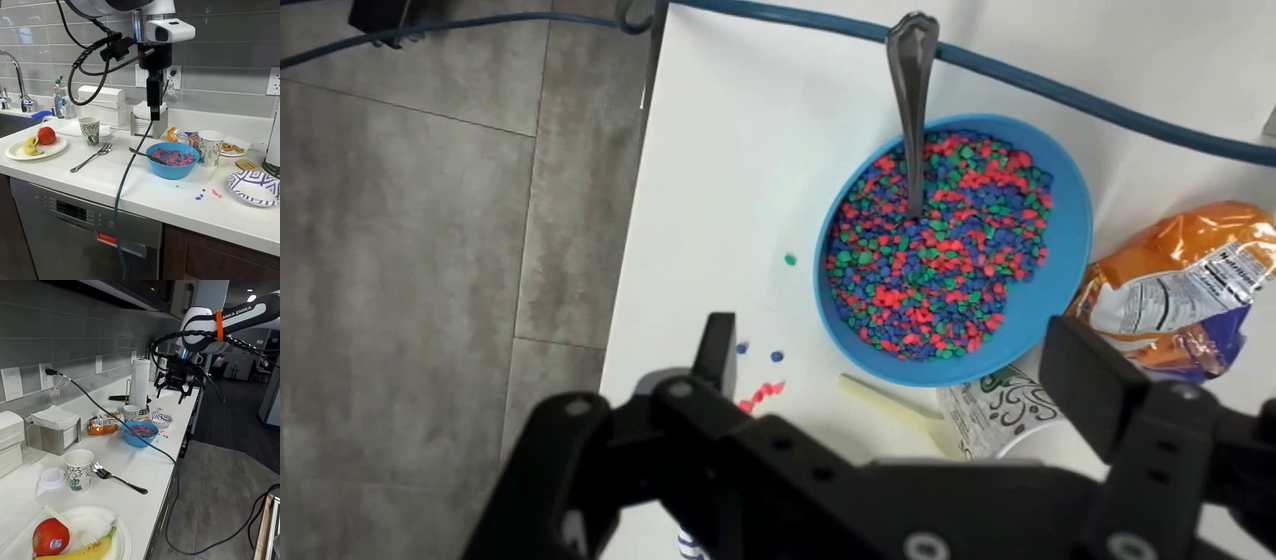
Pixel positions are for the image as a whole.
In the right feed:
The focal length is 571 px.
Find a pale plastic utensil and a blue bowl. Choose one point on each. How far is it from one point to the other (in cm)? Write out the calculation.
Pale plastic utensil: pixel (887, 399), depth ≈ 45.2 cm
Blue bowl: pixel (1059, 272), depth ≈ 37.8 cm
Difference in the image plane ≈ 14.1 cm
Depth difference = 45.2 - 37.8 = 7.4 cm
Straight-line distance = sqrt(difference in the image plane^2 + depth difference^2) = sqrt(14.1^2 + 7.4^2) = 15.9 cm
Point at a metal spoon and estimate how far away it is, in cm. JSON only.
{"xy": [912, 86], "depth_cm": 27.9}
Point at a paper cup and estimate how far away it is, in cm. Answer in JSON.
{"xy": [995, 405], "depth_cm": 37.5}
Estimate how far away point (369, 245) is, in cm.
120.3
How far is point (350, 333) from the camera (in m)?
1.273
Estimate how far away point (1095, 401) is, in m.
0.134
